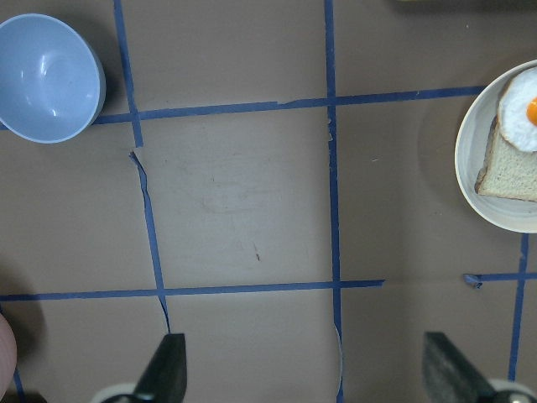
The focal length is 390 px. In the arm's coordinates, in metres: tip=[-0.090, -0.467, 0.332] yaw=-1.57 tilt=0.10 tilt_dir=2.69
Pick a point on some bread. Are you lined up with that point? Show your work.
Bread: at (508, 174)
Spot straight below the gripper: (294, 193)
Error right in the picture ≈ 0.249 m
Error up in the picture ≈ 0.024 m
Picture right, in the arm's axes = (cos(yaw), sin(yaw)) = (cos(-1.57), sin(-1.57)) = (0.001, -1.000)
Picture up, in the arm's axes = (-sin(yaw), cos(yaw)) = (1.000, 0.001)
Move = error right × picture right + error up × picture up = 0.249 × (0.001, -1.000) + 0.024 × (1.000, 0.001) = (0.024, -0.249) m
Goal = tip + move = (-0.090, -0.467) + (0.024, -0.249) = (-0.066, -0.716) m
Length of the move = √(0.024² + (-0.249)²) = 0.250 m
Lined up (within 0.02 m)? 0.250 ≥ 0.02, so no
